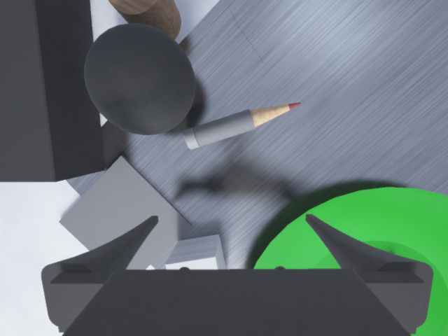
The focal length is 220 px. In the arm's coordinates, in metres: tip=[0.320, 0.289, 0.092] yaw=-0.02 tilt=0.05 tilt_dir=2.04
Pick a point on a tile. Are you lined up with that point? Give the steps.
Tile: at (123, 212)
Where the gripper would land: (231, 207)
Error right in the image ≈ -0.094 m
Error up in the image ≈ -0.003 m
Image right, in the arm's axes = (cos(yaw), sin(yaw)) = (cos(-0.02), sin(-0.02)) = (1.000, -0.020)
Image up, in the arm's axes = (-sin(yaw), cos(yaw)) = (0.020, 1.000)
Move = error right × image right + error up × image up = -0.094 × (1.000, -0.020) + (-0.003) × (0.020, 1.000) = (-0.094, -0.001) m
Target = tip + move = (0.320, 0.289) + (-0.094, -0.001) = (0.226, 0.288) m
Distance to move = √((-0.094)² + (-0.001)²) = 0.094 m
Lined up (within 0.02 m)? 0.094 ≥ 0.02, so no
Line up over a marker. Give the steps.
Marker: at (232, 125)
Where the gripper would land: (231, 207)
Error right in the image ≈ 0.002 m
Error up in the image ≈ 0.068 m
Image right, in the arm's axes = (cos(yaw), sin(yaw)) = (cos(-0.02), sin(-0.02)) = (1.000, -0.020)
Image up, in the arm's axes = (-sin(yaw), cos(yaw)) = (0.020, 1.000)
Move = error right × image right + error up × image up = 0.002 × (1.000, -0.020) + 0.068 × (0.020, 1.000) = (0.003, 0.068) m
Target = tip + move = (0.320, 0.289) + (0.003, 0.068) = (0.323, 0.357) m
Distance to move = √(0.003² + 0.068²) = 0.068 m
Lined up before the move (within 0.02 m)? 0.068 ≥ 0.02, so no
